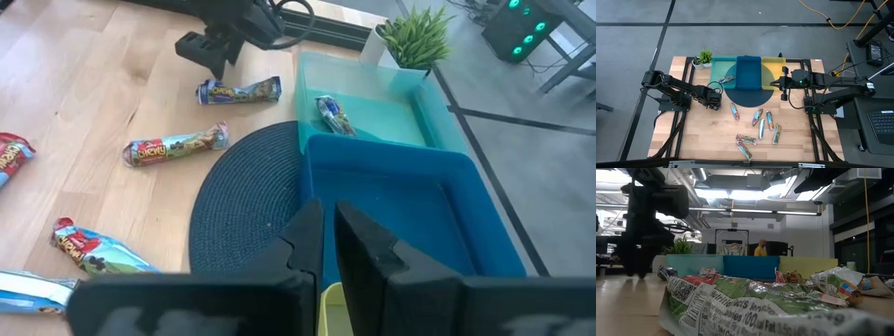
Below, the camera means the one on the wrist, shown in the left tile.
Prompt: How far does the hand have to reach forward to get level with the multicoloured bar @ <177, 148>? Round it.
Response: 0.28m.

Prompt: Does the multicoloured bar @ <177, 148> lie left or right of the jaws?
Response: Left.

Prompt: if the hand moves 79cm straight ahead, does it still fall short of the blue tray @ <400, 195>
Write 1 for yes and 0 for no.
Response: 0

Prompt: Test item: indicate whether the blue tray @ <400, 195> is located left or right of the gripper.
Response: Right.

